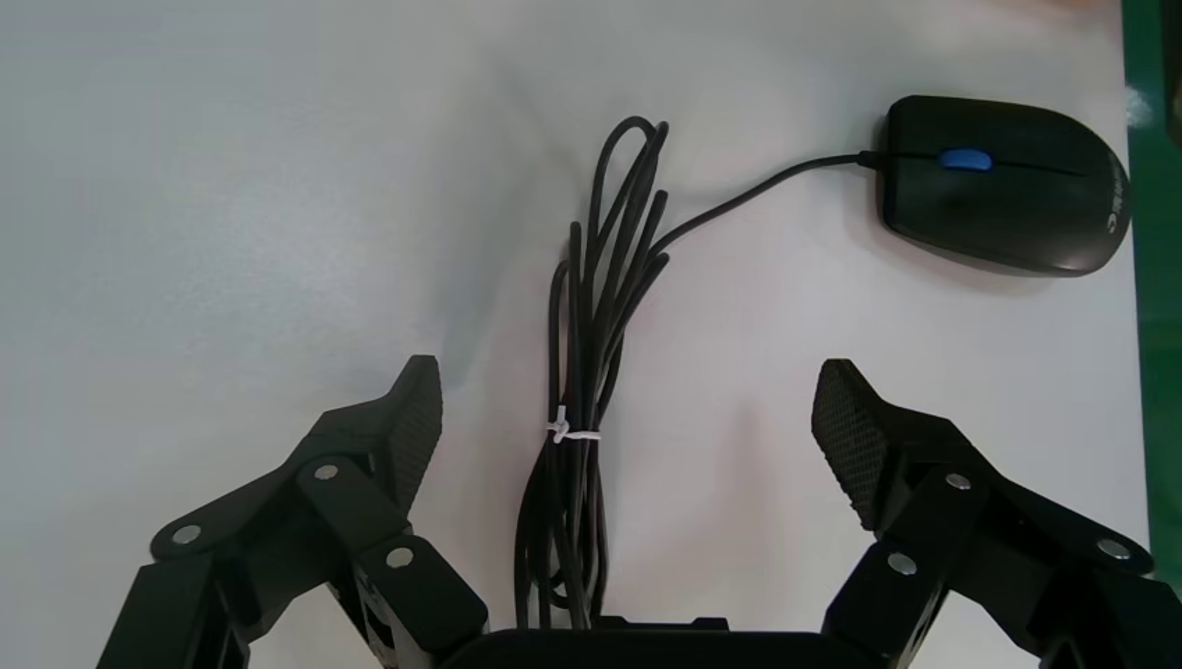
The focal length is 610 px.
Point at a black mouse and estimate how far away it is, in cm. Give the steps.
Location: (1004, 202)
Opposite edges: (989, 261), (1020, 104)
Size in the image = √((1020 - 989)² + (261 - 104)²) = 160 px
Physical size ≈ 5.8 cm
Depth = focal length · physical size / size in the image = 610 · 5.8 / 160 = 22.1 cm
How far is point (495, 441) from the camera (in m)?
0.178
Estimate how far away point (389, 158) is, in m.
0.172
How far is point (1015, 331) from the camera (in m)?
0.223
